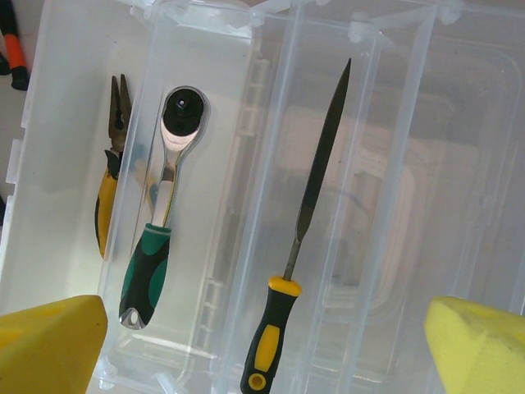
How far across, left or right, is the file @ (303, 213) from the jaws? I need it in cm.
Right 2 centimeters.

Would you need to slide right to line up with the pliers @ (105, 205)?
No.

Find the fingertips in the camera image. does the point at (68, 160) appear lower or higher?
Higher.

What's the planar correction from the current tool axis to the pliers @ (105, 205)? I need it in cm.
Left 14 centimeters; down 6 centimeters.

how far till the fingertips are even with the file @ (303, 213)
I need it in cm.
7 centimeters.

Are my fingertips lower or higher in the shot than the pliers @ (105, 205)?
Lower.

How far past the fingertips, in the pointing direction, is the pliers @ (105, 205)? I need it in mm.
179 millimeters.

